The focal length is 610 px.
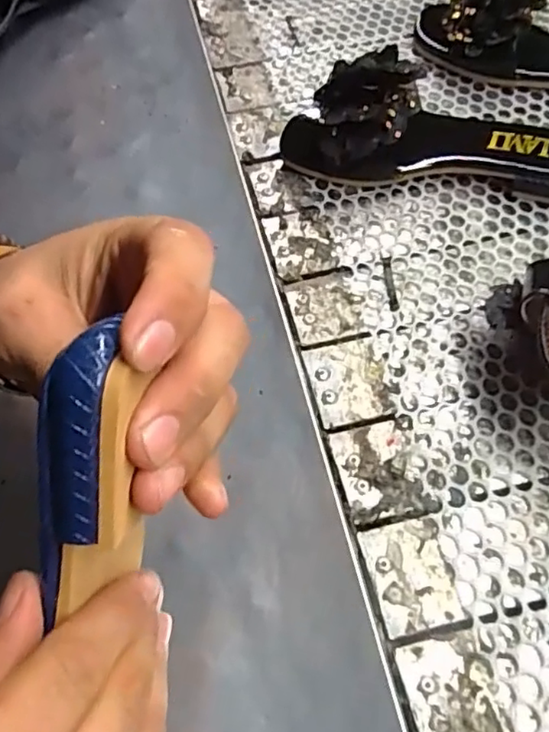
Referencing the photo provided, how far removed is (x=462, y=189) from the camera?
0.503 metres

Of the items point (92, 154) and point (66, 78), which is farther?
point (66, 78)

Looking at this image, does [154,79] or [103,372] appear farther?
[154,79]

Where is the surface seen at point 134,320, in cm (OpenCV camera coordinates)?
(-3.8, -1.2, 16.4)

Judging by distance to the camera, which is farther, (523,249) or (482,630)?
(523,249)

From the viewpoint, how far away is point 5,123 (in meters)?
0.532

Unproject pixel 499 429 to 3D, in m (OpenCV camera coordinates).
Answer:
(0.145, 0.043, 0.391)

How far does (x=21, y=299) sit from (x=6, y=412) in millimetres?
201

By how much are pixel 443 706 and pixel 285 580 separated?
0.344ft

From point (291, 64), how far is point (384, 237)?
23.0 centimetres

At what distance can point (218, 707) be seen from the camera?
29.1 centimetres

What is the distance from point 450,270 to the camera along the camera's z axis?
465mm

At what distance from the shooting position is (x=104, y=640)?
183 mm

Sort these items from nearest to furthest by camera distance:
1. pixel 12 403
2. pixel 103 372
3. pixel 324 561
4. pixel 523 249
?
pixel 103 372, pixel 324 561, pixel 12 403, pixel 523 249

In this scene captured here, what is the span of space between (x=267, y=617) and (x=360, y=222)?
1.036 feet

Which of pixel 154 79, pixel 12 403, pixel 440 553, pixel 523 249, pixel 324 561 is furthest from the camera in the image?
pixel 154 79

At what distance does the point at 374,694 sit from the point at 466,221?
0.353 metres

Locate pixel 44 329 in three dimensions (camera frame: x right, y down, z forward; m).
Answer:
(-0.082, -0.012, 0.215)

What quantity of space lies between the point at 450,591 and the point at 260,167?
0.371 m

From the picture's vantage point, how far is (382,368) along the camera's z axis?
41.8 centimetres

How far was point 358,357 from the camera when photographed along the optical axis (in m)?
0.424

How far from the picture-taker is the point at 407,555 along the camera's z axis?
35.2 centimetres

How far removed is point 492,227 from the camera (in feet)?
1.588
